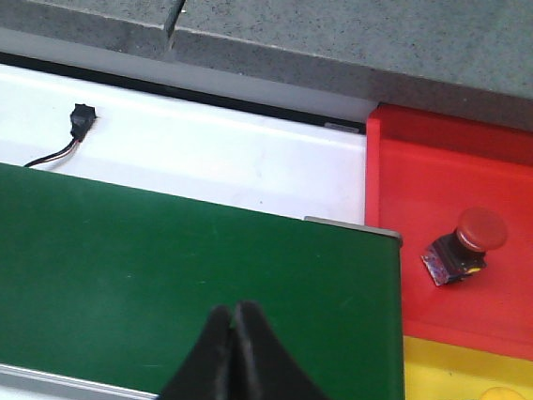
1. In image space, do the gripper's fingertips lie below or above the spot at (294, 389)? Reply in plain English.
The gripper's fingertips appear above the spot at (294, 389) in the image.
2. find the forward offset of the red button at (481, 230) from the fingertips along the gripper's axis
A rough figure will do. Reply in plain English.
About 10 inches.
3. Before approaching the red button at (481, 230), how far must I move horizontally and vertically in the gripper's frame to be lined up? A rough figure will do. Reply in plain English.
To center the red button at (481, 230) on the tool axis, the gripper moves 8 inches to the right and 3 inches down.
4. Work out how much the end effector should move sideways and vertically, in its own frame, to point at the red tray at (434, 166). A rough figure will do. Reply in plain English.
The alignment correction needed for the red tray at (434, 166) in the gripper's own frame is 8 inches to the right and 2 inches down.
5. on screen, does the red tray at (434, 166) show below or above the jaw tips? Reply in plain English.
The red tray at (434, 166) appears above the jaw tips in the picture.
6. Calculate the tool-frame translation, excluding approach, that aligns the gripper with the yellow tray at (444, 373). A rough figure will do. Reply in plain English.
Go 7 inches to the right and 7 inches down.
